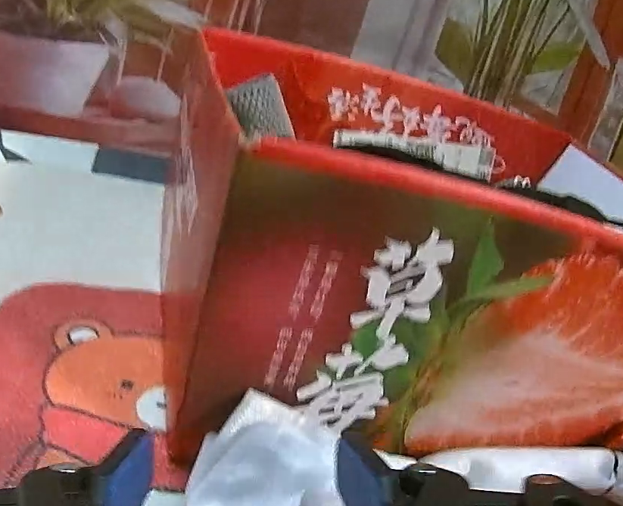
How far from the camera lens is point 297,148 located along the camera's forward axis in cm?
14.7

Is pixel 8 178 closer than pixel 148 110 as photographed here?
Yes

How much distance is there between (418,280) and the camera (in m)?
0.175

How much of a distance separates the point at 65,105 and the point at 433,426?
1.788ft

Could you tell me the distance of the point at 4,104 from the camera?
1.841ft

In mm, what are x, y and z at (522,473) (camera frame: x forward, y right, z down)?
(217, 95, 94)

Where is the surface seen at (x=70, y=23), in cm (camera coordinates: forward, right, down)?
(53.4, -25.6, -25.8)

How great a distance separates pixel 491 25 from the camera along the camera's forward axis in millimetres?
610

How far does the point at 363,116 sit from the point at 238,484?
0.918 feet

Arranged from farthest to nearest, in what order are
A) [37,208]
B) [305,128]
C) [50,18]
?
[50,18], [305,128], [37,208]

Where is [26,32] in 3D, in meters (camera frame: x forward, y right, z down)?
(0.526, -0.307, -0.254)

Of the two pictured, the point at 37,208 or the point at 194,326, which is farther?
the point at 37,208

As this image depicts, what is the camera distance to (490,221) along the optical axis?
6.68 inches

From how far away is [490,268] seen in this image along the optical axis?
0.179 meters

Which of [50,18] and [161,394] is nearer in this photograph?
[161,394]

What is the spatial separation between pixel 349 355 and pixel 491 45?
1.851 feet

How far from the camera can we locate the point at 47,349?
23.1 cm

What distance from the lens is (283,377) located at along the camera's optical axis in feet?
0.603

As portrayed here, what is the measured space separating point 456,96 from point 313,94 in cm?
10.9

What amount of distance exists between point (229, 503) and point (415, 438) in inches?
3.40

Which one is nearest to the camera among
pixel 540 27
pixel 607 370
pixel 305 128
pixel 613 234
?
pixel 613 234

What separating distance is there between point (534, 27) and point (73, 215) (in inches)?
22.56

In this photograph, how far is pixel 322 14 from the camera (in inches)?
22.89
